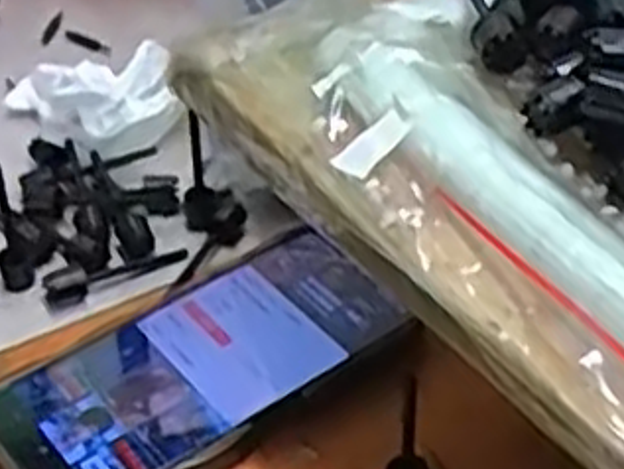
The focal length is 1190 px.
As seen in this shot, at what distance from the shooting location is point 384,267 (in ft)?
1.102

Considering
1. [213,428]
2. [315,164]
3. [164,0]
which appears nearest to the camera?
[315,164]

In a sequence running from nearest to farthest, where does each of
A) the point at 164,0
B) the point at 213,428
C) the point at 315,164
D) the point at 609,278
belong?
the point at 609,278, the point at 315,164, the point at 213,428, the point at 164,0

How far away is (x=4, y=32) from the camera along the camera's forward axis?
65.9 centimetres

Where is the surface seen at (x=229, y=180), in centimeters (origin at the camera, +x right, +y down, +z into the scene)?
(-3.8, -2.5, 55.2)

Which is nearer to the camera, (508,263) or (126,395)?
(508,263)

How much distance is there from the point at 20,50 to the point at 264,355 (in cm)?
28.0

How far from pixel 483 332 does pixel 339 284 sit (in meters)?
0.192

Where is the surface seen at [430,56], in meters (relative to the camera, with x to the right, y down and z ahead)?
(0.037, -0.056, 0.370)

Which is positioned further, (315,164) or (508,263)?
(315,164)

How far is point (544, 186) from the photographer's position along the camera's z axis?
1.048 ft

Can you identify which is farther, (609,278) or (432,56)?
(432,56)

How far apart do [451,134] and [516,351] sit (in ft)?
0.234

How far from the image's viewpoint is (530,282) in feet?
0.997

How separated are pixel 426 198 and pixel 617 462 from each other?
96 mm

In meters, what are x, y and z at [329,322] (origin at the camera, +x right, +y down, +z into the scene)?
(0.007, 0.034, 0.467)

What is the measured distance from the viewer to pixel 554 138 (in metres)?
0.339

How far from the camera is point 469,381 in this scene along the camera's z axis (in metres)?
0.449

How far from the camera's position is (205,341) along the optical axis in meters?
0.462

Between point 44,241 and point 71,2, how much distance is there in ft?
0.699

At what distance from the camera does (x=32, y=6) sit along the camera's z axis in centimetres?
67.9

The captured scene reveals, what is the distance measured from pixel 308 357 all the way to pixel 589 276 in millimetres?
179

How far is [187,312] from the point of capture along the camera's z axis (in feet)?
1.552
